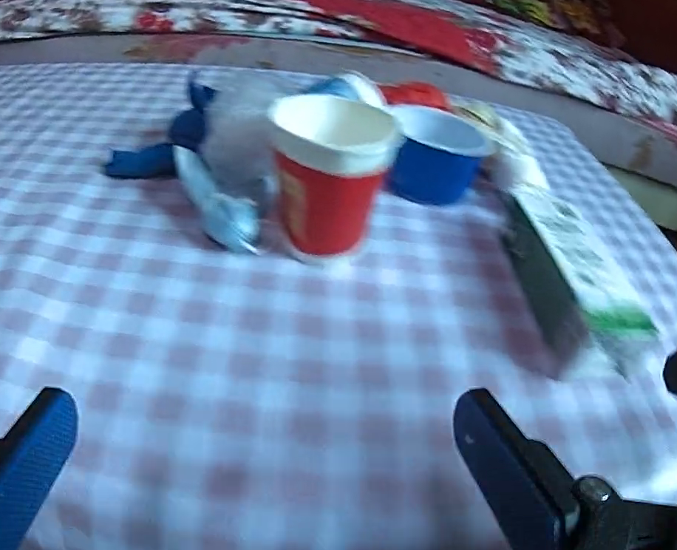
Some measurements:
I want to know how far the spot at <489, 27> is from the camera. Use centimetres. Just the number. 64.8
Is the distance from the camera to the spot at <307, 181> greater than the distance to the spot at <304, 80>? No
How far is the spot at <246, 54> located from the spot at <489, 27> in centimetres? Just the number. 40.7
distance camera the spot at <502, 195>
Use centimetres. Just the number. 36.2
So how far away from us is the spot at <233, 304> in this picture in centimetres? Just the number. 22.5
Find the distance between the spot at <246, 54> and the camera. Use centimetres. Just the number. 57.9
distance camera the spot at <462, 323>
Use centimetres. Just the number. 24.1
